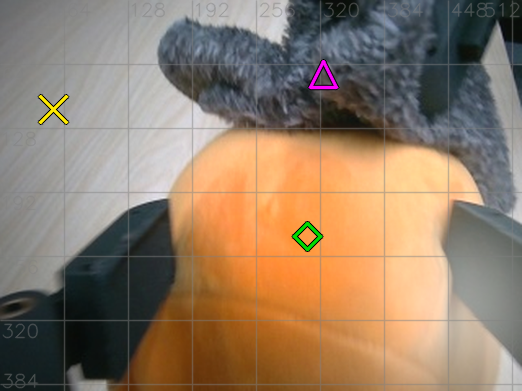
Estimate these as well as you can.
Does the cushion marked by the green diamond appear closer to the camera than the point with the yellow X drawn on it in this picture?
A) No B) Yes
B
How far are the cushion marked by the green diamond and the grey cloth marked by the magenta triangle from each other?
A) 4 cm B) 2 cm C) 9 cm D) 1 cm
A
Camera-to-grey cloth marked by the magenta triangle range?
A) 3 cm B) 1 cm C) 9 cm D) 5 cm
C
